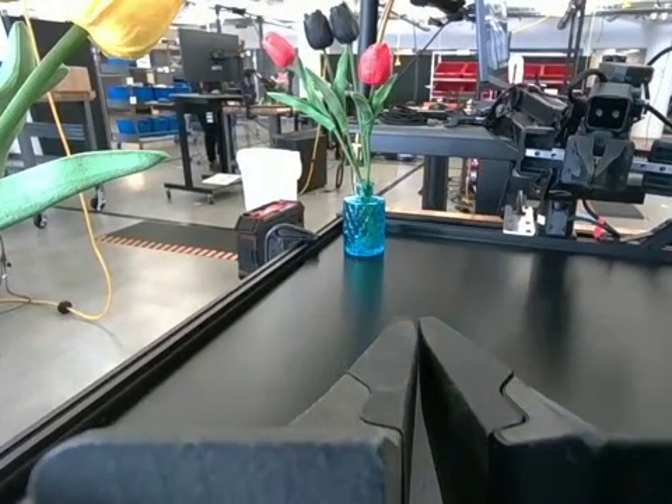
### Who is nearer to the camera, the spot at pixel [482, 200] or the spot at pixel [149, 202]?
the spot at pixel [482, 200]

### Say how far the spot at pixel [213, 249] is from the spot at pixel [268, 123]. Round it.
roughly 2.1 m

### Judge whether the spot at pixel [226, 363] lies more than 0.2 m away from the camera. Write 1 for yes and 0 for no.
1

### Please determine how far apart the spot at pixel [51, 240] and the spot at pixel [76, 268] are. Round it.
roughly 0.7 m

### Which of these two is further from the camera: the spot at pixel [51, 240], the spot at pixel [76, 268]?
the spot at pixel [51, 240]

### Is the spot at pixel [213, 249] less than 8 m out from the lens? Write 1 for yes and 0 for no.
1

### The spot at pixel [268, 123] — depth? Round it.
roughly 4.8 m

